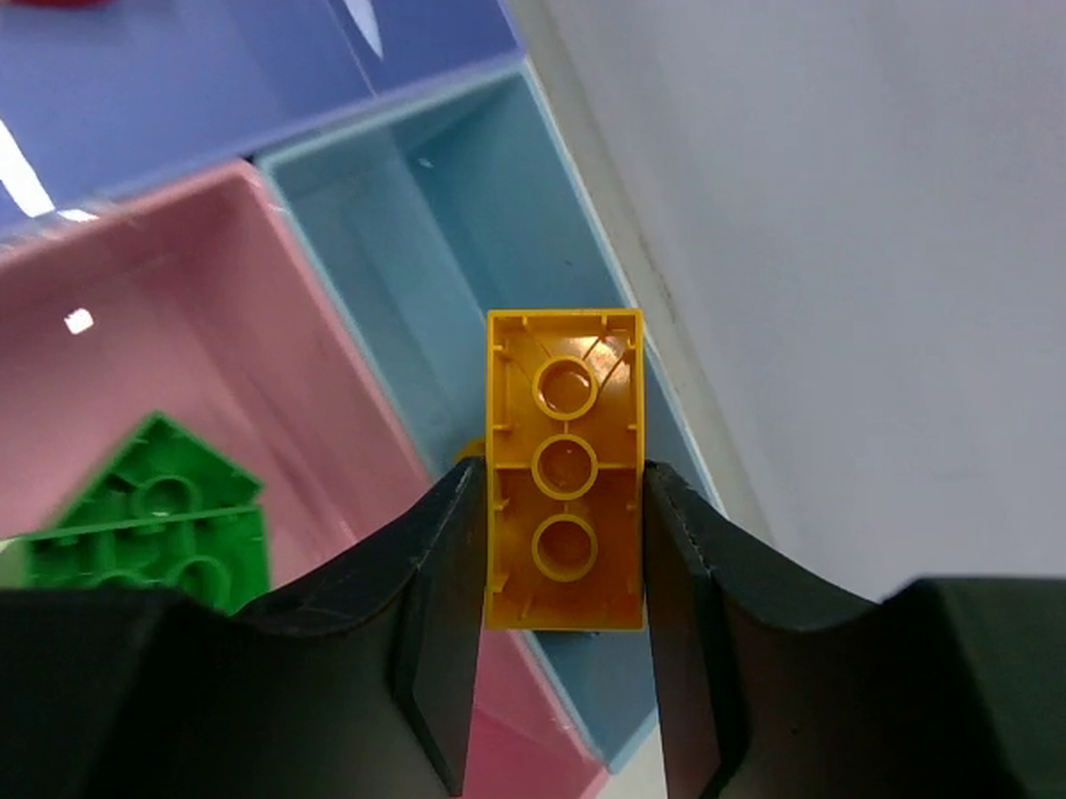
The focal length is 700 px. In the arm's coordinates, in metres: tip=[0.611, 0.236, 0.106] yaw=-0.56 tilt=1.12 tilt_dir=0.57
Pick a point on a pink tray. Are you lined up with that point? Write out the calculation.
Pink tray: at (216, 330)
Spot straight below the gripper: (563, 474)
Gap right in the picture ~ -0.049 m
Gap up in the picture ~ 0.037 m
Picture right, in the arm's axes = (cos(yaw), sin(yaw)) = (cos(-0.56), sin(-0.56)) = (0.847, -0.531)
Picture up, in the arm's axes = (-sin(yaw), cos(yaw)) = (0.531, 0.847)
Move = gap right * picture right + gap up * picture up = -0.049 * (0.847, -0.531) + 0.037 * (0.531, 0.847) = (-0.022, 0.057) m
Target = tip + move = (0.611, 0.236) + (-0.022, 0.057) = (0.589, 0.293) m
Length of the move = sqrt((-0.022)**2 + 0.057**2) = 0.061 m
Lined up (within 0.02 m)? 0.061 >= 0.02, so no
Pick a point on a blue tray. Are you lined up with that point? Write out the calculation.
Blue tray: at (436, 210)
Spot straight below the gripper: (563, 474)
Gap right in the picture ~ 0.013 m (as if seen from straight overhead; perspective puts the point's pixel left of the landing spot)
Gap up in the picture ~ 0.081 m
Picture right, in the arm's axes = (cos(yaw), sin(yaw)) = (cos(-0.56), sin(-0.56)) = (0.847, -0.531)
Picture up, in the arm's axes = (-sin(yaw), cos(yaw)) = (0.531, 0.847)
Move = gap right * picture right + gap up * picture up = 0.013 * (0.847, -0.531) + 0.081 * (0.531, 0.847) = (0.054, 0.062) m
Target = tip + move = (0.611, 0.236) + (0.054, 0.062) = (0.665, 0.298) m
Length of the move = sqrt(0.054**2 + 0.062**2) = 0.082 m
Lined up (within 0.02 m)? 0.082 >= 0.02, so no
